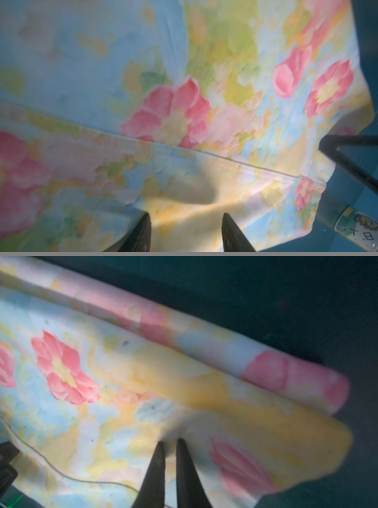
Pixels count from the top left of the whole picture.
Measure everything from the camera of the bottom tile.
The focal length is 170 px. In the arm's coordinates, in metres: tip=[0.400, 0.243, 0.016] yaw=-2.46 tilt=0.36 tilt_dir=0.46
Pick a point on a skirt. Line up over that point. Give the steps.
Skirt: pixel (63, 370)
Where the gripper would land: (175, 456)
Gap right in the picture ≈ -0.070 m
Gap up in the picture ≈ 0.041 m
Picture right, in the arm's axes = (cos(yaw), sin(yaw)) = (cos(-2.46), sin(-2.46)) = (-0.777, -0.630)
Picture up, in the arm's axes = (-sin(yaw), cos(yaw)) = (0.630, -0.777)
Move = gap right × picture right + gap up × picture up = -0.070 × (-0.777, -0.630) + 0.041 × (0.630, -0.777) = (0.080, 0.012) m
Target = tip + move = (0.400, 0.243) + (0.080, 0.012) = (0.480, 0.255) m
Length of the move = √(0.080² + 0.012²) = 0.081 m
Lined up already (within 0.02 m)? 0.081 ≥ 0.02, so no
